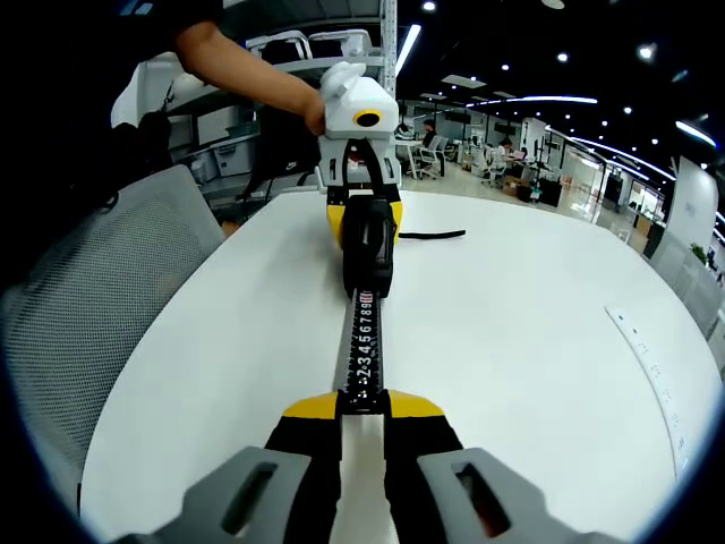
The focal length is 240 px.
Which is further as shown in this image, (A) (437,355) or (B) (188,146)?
(B) (188,146)

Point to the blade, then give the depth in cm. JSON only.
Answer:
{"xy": [365, 339], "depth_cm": 15.7}

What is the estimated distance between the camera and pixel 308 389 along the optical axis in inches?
5.98

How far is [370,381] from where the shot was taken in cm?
12.5

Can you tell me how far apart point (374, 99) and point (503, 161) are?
5.016m

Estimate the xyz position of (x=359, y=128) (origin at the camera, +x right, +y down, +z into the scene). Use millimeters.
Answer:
(-6, -151, 203)

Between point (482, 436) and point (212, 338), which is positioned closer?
point (482, 436)

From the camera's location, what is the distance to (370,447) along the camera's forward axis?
0.119m

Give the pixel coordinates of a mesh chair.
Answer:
(90, 307)

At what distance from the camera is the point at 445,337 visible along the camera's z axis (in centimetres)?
19.3

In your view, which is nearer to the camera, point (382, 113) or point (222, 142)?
point (382, 113)

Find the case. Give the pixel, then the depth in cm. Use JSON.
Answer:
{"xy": [369, 245], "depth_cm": 19.6}

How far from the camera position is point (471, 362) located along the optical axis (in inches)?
6.69

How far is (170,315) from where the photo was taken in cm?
20.0

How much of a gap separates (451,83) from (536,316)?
639.5 centimetres

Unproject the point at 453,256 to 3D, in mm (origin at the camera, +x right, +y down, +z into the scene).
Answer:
(118, -32, 304)

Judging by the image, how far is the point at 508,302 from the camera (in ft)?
0.748

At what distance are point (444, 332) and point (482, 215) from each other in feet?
1.187

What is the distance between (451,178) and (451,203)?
4.360 meters

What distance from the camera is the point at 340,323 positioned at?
0.676 ft
